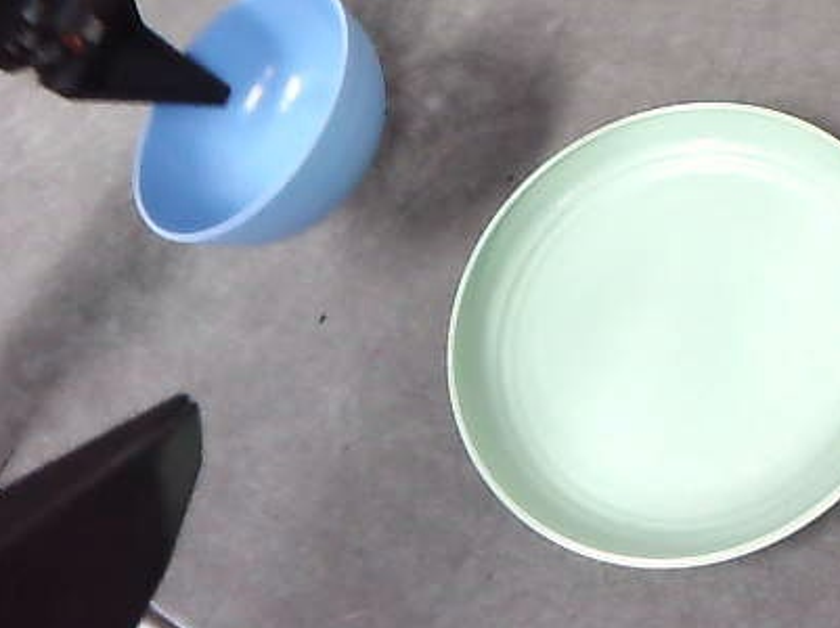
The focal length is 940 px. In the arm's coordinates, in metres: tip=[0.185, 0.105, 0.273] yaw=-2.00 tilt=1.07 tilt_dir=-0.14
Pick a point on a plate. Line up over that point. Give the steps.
Plate: pixel (690, 323)
Where the gripper would land: below the picture
Error right in the picture: about -0.050 m
Error up in the picture: about 0.141 m
Picture right, in the arm's axes = (cos(yaw), sin(yaw)) = (cos(-2.00), sin(-2.00)) = (-0.416, -0.909)
Picture up, in the arm's axes = (-sin(yaw), cos(yaw)) = (0.909, -0.416)
Move = error right * picture right + error up * picture up = -0.050 * (-0.416, -0.909) + 0.141 * (0.909, -0.416) = (0.149, -0.013) m
New position = tip + move = (0.185, 0.105) + (0.149, -0.013) = (0.334, 0.092) m
Length of the move = sqrt(0.149^2 + (-0.013)^2) = 0.150 m
Lined up before the move (within 0.02 m)? 0.150 >= 0.02, so no
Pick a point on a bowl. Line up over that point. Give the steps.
Bowl: pixel (258, 116)
Where the gripper would land: below the picture
Error right in the picture: about -0.258 m
Error up in the picture: about 0.280 m
Picture right, in the arm's axes = (cos(yaw), sin(yaw)) = (cos(-2.00), sin(-2.00)) = (-0.416, -0.909)
Picture up, in the arm's axes = (-sin(yaw), cos(yaw)) = (0.909, -0.416)
Move = error right * picture right + error up * picture up = -0.258 * (-0.416, -0.909) + 0.280 * (0.909, -0.416) = (0.362, 0.118) m
New position = tip + move = (0.185, 0.105) + (0.362, 0.118) = (0.547, 0.223) m
Length of the move = sqrt(0.362^2 + 0.118^2) = 0.381 m
Lined up before the move (within 0.02 m)? 0.381 >= 0.02, so no
